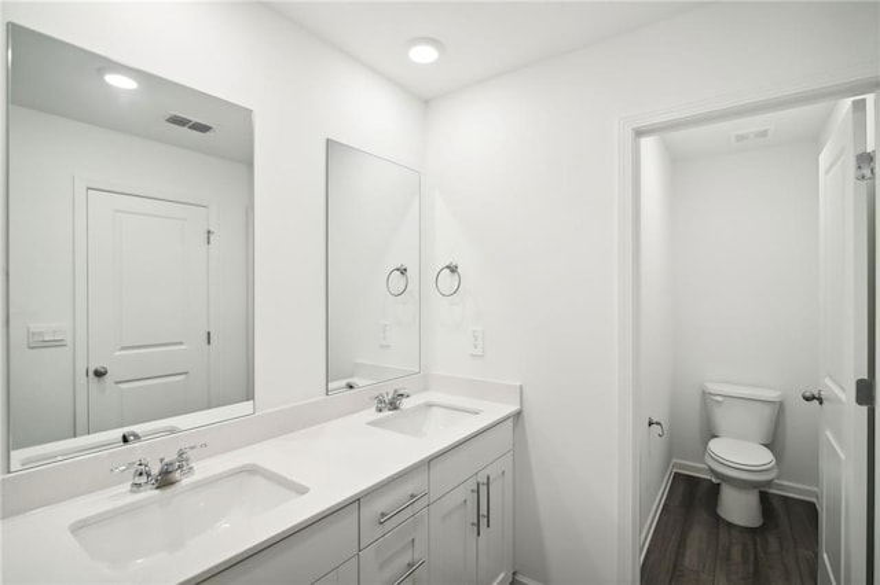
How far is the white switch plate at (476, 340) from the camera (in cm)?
216.0
